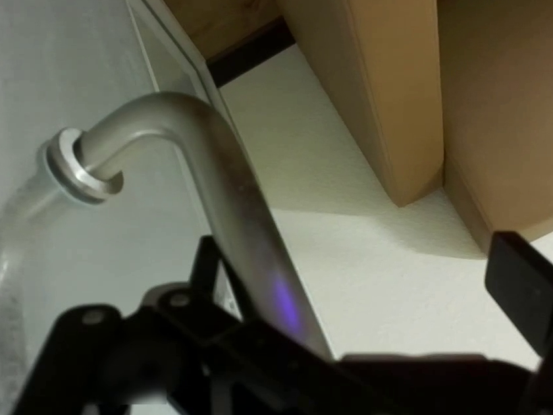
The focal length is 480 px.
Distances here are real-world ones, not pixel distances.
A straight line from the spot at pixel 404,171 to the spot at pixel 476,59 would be 22.6 centimeters long.
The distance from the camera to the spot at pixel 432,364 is 9.6 centimeters.
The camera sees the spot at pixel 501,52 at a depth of 80.7 centimeters.
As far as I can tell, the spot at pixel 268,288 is 13.5 centimeters from the camera.
